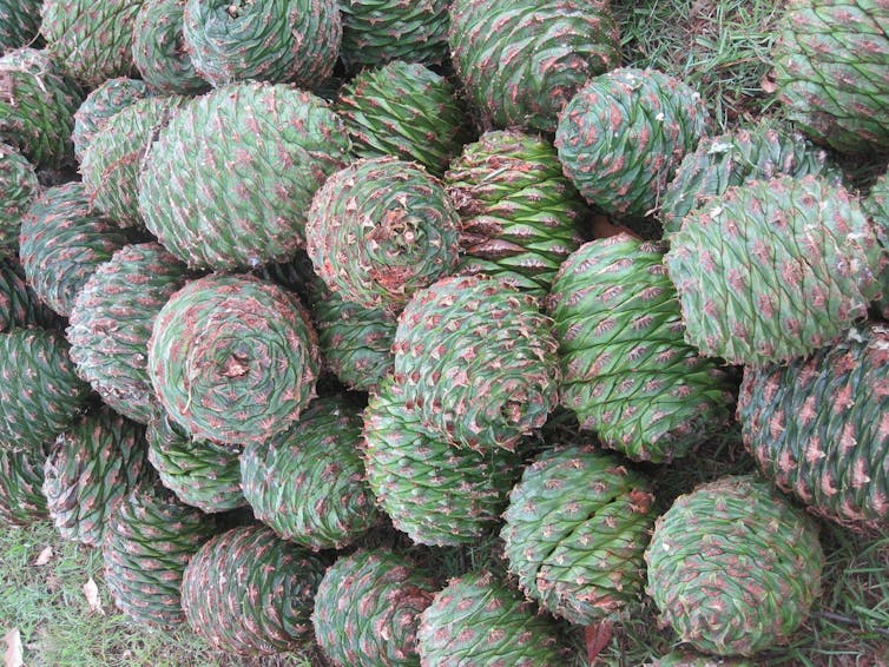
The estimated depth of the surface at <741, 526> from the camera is 1.27 m.
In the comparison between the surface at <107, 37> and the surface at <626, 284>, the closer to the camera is the surface at <626, 284>.
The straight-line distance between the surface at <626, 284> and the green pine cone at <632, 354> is 0.08 m.
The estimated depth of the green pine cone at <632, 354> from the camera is 1.36 m.
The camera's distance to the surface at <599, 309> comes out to 1.38 m.
